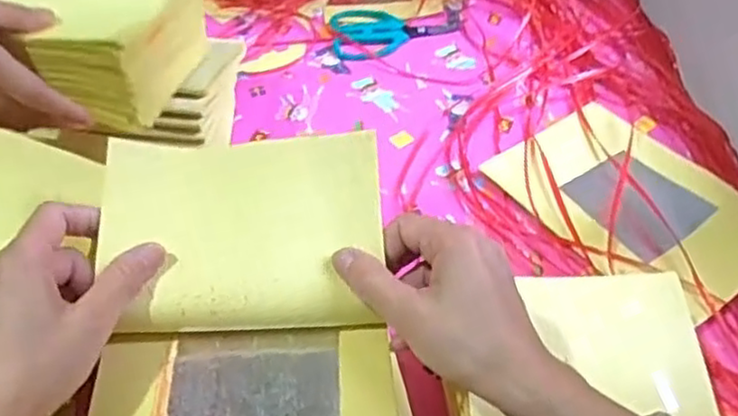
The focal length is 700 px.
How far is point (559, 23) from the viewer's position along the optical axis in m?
0.814

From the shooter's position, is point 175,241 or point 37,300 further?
point 175,241

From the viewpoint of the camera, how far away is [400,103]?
2.417ft

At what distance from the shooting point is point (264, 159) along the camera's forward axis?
0.426 m

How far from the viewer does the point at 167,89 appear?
21.63 inches

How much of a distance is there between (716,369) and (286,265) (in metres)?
0.354

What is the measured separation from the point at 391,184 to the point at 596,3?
1.244 feet

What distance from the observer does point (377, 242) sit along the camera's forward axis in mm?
398

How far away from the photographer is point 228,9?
32.79 inches

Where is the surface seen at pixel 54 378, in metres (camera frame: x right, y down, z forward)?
(-0.146, 0.079, 0.324)

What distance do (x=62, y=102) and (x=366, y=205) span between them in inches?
9.20

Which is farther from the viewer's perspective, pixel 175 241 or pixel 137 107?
pixel 137 107

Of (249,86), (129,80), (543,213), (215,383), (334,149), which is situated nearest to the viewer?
(215,383)

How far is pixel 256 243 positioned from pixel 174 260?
46 mm

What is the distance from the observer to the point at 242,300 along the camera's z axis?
15.26 inches

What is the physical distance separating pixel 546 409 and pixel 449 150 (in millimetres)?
395

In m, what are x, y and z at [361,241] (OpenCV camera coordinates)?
(-0.004, 0.019, 0.399)

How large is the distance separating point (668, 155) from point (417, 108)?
0.812ft

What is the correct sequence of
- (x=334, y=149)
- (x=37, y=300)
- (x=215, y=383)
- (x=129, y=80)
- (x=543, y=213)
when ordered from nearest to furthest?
(x=37, y=300), (x=215, y=383), (x=334, y=149), (x=129, y=80), (x=543, y=213)

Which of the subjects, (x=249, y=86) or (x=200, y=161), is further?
(x=249, y=86)

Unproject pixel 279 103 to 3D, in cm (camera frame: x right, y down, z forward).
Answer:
(-9.4, -11.0, 73.9)

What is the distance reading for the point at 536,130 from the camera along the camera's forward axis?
2.347 feet

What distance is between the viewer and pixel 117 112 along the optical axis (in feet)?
1.663
